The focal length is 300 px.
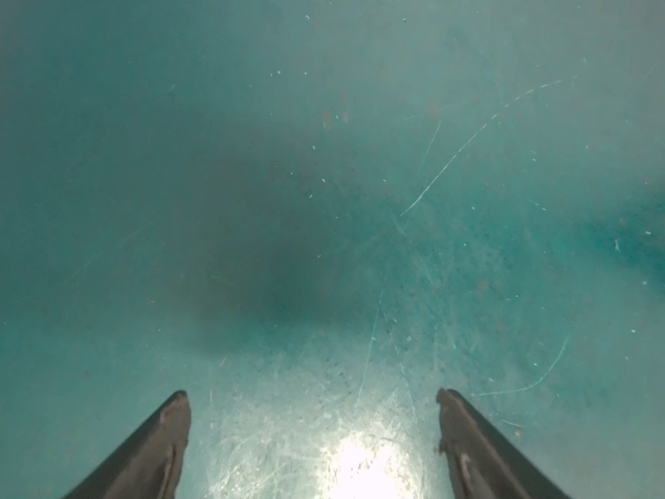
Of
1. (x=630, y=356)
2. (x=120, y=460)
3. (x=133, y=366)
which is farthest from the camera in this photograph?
(x=630, y=356)

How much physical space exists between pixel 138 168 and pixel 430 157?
6.24 inches

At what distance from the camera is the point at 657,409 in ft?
0.590

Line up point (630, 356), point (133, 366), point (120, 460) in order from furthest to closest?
point (630, 356) → point (133, 366) → point (120, 460)

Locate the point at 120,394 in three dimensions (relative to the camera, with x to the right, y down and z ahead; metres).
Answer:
(-0.103, 0.066, 0.141)

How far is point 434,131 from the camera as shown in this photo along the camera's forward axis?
175 millimetres

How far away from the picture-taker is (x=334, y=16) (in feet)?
0.564

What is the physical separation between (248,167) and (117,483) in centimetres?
13.1

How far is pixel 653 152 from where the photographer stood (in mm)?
194

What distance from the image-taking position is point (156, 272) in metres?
0.148

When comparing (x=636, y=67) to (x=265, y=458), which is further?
(x=636, y=67)

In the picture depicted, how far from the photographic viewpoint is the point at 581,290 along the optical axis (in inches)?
7.06

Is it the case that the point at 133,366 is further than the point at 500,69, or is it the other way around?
the point at 500,69

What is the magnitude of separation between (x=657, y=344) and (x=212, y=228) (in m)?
0.256

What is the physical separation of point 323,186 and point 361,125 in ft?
0.130

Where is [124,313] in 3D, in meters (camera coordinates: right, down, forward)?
(-0.104, 0.030, 0.144)

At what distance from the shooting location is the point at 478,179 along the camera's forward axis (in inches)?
6.94

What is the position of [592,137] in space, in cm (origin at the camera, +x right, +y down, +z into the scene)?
(15.6, -6.3, 18.9)

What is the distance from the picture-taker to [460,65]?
18.1 centimetres

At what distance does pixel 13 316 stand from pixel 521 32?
0.316m

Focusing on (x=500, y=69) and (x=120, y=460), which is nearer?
(x=120, y=460)

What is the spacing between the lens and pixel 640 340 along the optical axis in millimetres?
182

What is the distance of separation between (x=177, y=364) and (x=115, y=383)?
3.0cm
